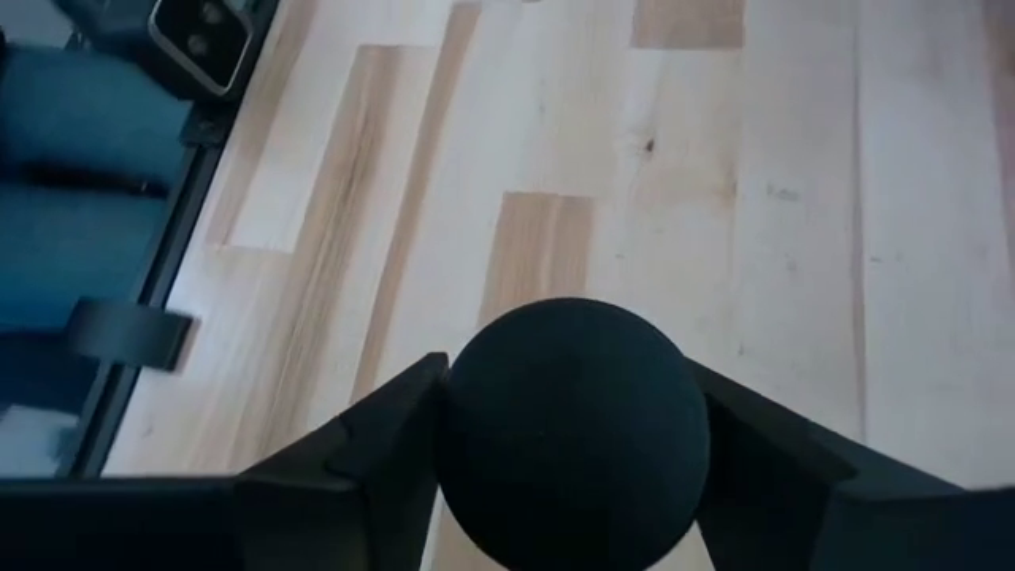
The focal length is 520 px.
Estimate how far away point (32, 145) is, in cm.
59.5
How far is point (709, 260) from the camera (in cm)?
19.1
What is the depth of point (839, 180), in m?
0.192
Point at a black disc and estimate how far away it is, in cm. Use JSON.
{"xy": [573, 433], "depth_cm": 8.4}
